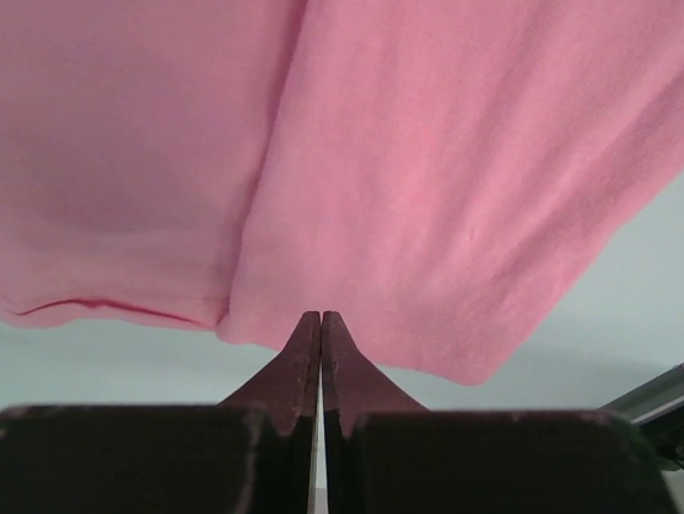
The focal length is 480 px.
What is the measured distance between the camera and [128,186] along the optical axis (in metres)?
0.151

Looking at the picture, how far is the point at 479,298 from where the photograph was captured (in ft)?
0.665

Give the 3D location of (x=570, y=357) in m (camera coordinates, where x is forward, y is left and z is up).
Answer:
(0.263, -0.124, -0.055)

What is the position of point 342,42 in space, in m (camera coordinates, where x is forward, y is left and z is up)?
(0.120, 0.000, 0.053)

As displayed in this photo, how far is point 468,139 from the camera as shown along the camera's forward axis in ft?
0.478

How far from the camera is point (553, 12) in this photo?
12.0cm

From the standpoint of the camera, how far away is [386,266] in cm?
18.7

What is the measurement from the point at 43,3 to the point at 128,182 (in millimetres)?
54

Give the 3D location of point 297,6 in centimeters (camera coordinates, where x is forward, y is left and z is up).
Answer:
(11.5, 1.1, 6.0)

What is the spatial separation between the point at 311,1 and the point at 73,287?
14.2cm

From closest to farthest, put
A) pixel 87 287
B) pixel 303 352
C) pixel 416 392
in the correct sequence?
1. pixel 303 352
2. pixel 87 287
3. pixel 416 392

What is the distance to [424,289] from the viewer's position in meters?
0.199

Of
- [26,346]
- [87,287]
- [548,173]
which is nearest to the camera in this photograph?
[548,173]

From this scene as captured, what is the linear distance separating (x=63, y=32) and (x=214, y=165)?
5.1 cm

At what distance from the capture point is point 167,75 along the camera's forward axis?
0.412 feet

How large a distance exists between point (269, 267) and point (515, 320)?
0.359 ft

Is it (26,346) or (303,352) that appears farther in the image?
(26,346)

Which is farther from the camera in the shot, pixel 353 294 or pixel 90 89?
pixel 353 294

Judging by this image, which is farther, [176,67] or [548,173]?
[548,173]

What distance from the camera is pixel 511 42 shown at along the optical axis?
4.90 inches

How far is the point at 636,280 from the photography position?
21.2cm

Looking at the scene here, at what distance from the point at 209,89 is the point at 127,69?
2.1 cm

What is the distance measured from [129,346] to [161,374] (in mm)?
31
